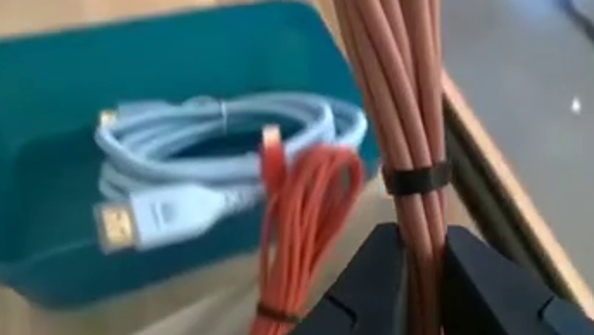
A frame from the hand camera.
I need to know which of the spot at pixel (582,152) and the spot at pixel (45,246) is farther from the camera. Use a full sentence. Between the spot at pixel (582,152) and the spot at pixel (45,246), the object deeper in the scene is the spot at pixel (582,152).
I need to know which of the spot at pixel (473,195) and the spot at pixel (382,23) is farther from the camera. Use a full sentence. Between the spot at pixel (473,195) and the spot at pixel (382,23), the object deeper in the scene is the spot at pixel (473,195).
I need to know which of the spot at pixel (232,308) and the spot at pixel (544,189) is farther from the camera. Use a full sentence. Between the spot at pixel (232,308) and the spot at pixel (544,189), the object deeper in the scene is the spot at pixel (544,189).
